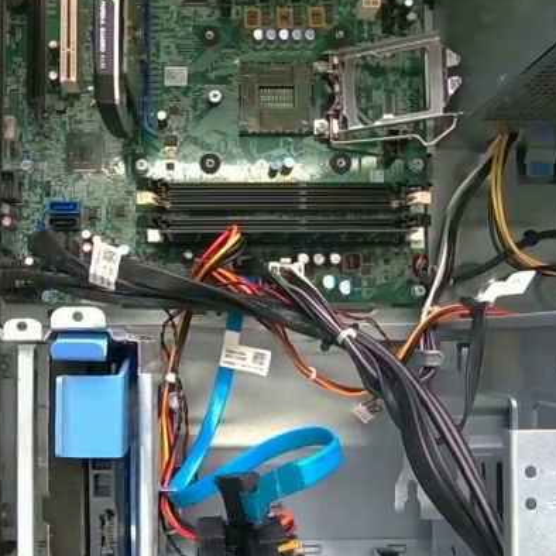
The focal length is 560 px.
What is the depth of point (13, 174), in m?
0.315
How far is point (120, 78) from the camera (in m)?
0.255
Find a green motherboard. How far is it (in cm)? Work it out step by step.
Pixel: (220, 146)
Opposite edges: (4, 140), (421, 144)
Apparent span = √((421 - 4)² + (144 - 140)²) = 417 px
Actual span ≈ 24.0 cm
Distance = focal length · actual span / apparent span = 560 · 24.0 / 417 = 32.2 cm
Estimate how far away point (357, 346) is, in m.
0.250
